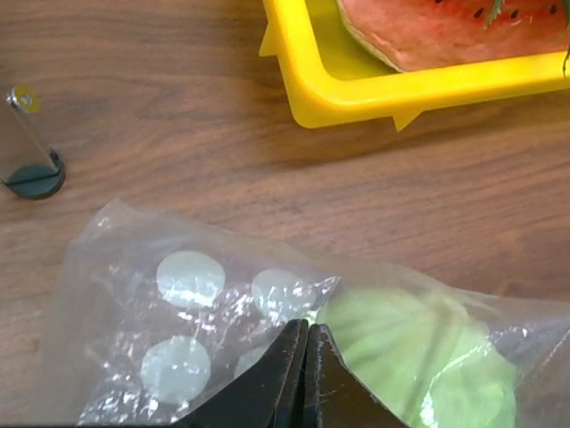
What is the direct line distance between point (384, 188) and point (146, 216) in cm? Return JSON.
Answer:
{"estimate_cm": 11.6}
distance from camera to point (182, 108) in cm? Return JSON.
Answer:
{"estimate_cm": 24.2}
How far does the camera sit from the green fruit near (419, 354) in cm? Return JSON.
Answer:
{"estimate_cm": 17.0}
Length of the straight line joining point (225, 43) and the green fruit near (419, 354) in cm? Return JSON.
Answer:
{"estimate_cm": 17.3}
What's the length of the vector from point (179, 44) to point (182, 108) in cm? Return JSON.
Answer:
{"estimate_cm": 3.2}
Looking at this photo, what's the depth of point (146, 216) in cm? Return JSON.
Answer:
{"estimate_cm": 22.8}
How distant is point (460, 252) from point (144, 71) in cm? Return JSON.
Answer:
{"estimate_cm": 17.9}
